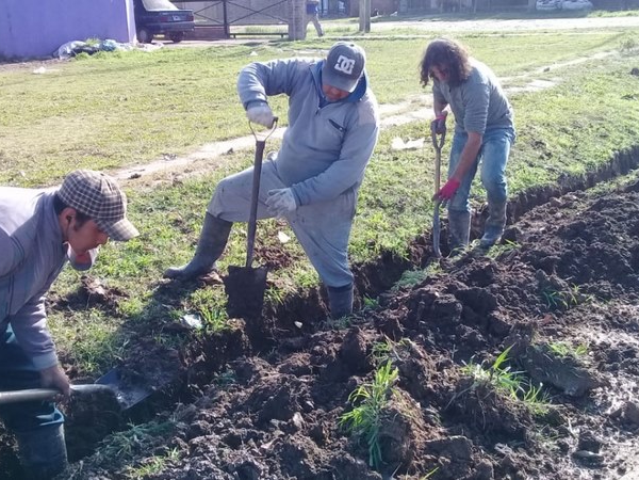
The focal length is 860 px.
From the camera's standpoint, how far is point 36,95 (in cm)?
1557

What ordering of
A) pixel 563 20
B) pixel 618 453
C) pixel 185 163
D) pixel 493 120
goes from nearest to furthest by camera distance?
pixel 618 453 → pixel 493 120 → pixel 185 163 → pixel 563 20

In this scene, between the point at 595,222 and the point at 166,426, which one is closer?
the point at 166,426

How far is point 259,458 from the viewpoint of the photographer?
13.4ft

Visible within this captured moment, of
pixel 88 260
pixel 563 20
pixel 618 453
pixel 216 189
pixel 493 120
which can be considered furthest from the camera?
pixel 563 20

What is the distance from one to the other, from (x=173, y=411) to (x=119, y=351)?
0.50m

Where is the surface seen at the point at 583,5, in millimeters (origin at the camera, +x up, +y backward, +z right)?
(11106, -41369, 12504)

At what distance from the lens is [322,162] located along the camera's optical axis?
559cm

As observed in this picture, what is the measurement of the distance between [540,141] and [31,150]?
243 inches

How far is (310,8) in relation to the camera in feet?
98.4

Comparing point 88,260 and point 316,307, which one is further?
point 316,307

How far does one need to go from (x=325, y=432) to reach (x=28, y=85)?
1474cm

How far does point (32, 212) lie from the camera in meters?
3.52

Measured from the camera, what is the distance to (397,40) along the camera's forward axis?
90.1 ft

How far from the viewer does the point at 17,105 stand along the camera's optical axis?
1433 centimetres

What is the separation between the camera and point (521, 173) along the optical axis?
9210mm

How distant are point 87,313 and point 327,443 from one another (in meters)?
2.10

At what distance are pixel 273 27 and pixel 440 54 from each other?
31.0 m

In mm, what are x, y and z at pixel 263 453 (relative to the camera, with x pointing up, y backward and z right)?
(-1029, -4125, -270)

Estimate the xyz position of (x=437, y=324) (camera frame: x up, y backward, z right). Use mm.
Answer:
(-537, -5485, 746)

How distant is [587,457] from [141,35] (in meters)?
25.9

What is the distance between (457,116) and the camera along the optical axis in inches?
279

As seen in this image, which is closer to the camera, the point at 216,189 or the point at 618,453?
the point at 618,453
